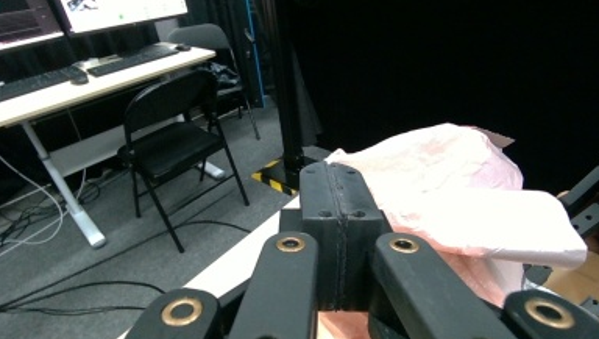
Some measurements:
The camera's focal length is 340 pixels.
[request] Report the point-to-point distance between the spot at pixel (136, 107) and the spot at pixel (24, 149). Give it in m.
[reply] About 1.0 metres
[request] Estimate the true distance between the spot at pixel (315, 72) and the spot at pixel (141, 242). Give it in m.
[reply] About 1.2 metres
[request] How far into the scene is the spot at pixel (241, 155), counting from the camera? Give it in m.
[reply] About 2.3 metres
